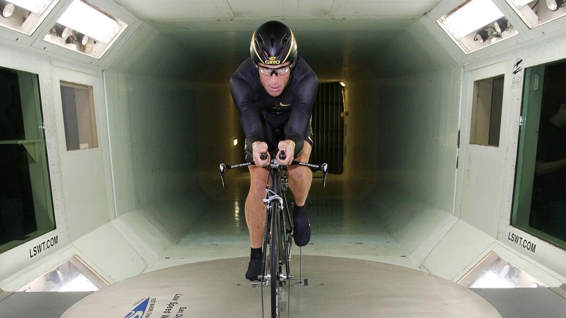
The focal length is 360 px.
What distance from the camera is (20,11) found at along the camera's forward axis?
2.56m

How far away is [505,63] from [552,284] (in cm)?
187

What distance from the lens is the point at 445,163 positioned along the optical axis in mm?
4289

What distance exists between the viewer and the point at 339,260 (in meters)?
2.99

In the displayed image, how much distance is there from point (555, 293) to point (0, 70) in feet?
14.0

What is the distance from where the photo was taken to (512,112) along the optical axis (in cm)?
309

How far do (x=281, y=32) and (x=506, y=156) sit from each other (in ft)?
7.70

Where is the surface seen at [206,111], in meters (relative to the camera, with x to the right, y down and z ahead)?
(-1.72, -1.06, 8.03)

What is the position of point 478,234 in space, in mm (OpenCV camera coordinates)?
(1917, 738, 3492)

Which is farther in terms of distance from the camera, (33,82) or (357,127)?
(357,127)

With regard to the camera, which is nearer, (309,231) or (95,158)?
(309,231)

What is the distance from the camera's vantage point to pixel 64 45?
3.17 meters

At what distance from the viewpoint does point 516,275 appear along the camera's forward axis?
9.21 ft

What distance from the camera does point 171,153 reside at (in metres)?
5.94

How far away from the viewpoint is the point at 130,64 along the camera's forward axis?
4.33m

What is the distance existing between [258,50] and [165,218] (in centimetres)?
366

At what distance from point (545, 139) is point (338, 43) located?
123 inches

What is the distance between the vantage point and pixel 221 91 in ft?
31.3

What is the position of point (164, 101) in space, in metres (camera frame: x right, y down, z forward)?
(-1.89, -0.92, 5.68)

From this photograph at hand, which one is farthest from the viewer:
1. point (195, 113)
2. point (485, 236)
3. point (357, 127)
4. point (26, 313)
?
point (357, 127)

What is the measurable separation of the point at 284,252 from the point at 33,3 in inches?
97.3

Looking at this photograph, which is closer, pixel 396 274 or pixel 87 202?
pixel 396 274

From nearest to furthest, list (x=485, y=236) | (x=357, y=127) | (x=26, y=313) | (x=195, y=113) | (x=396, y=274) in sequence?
(x=26, y=313), (x=396, y=274), (x=485, y=236), (x=195, y=113), (x=357, y=127)
